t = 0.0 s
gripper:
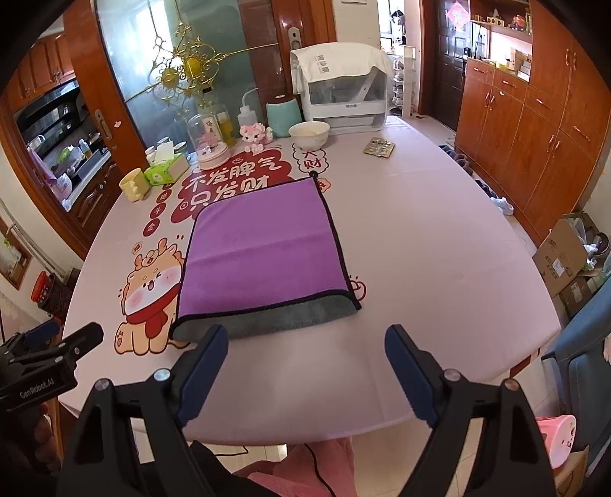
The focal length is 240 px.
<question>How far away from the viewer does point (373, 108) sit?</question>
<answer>572 millimetres</answer>
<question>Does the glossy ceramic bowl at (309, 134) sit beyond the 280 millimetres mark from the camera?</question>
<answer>yes</answer>
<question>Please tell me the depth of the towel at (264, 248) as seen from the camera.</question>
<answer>409 millimetres</answer>
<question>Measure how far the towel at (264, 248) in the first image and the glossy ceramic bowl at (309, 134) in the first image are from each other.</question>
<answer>394 millimetres</answer>
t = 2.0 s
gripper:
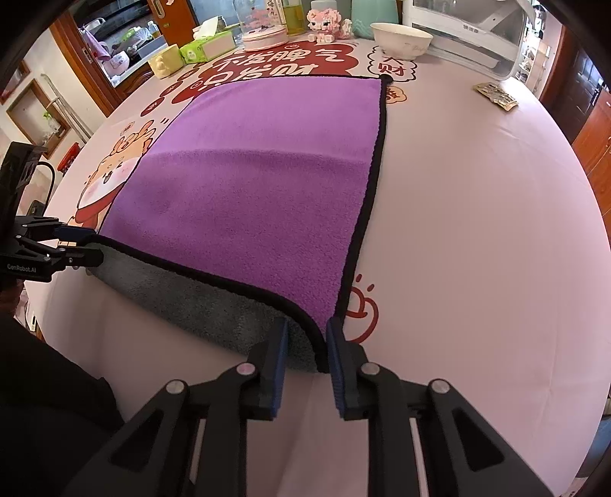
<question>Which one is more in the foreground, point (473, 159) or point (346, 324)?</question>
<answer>point (346, 324)</answer>
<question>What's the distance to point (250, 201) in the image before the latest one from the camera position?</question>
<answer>495 millimetres</answer>
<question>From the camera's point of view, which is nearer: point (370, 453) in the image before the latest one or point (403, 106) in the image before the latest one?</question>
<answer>point (370, 453) in the image before the latest one</answer>
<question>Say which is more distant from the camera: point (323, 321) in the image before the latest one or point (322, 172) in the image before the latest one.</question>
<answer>point (322, 172) in the image before the latest one</answer>
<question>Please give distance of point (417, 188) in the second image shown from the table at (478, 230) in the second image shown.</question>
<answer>60 millimetres</answer>
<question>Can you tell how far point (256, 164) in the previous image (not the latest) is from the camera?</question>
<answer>605 millimetres</answer>
